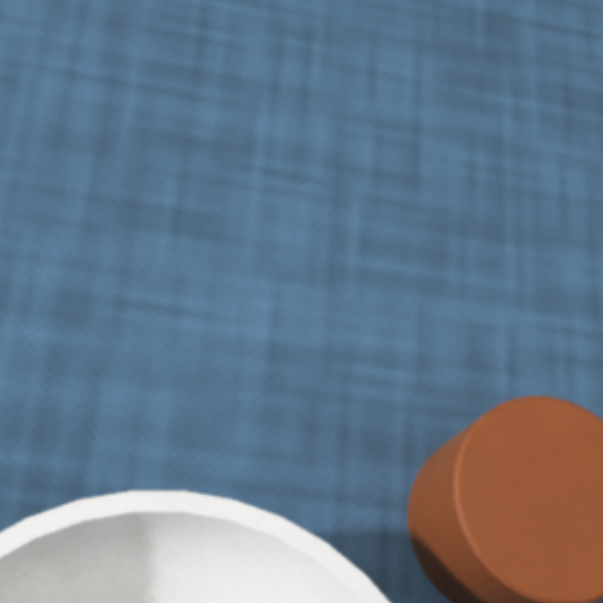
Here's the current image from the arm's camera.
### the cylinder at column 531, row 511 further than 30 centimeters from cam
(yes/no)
no

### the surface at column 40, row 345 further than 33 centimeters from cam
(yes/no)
no

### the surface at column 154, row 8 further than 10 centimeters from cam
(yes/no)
yes

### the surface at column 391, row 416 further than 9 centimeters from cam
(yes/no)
yes

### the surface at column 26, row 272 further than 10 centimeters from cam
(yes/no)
yes

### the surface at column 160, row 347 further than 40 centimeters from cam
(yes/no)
no

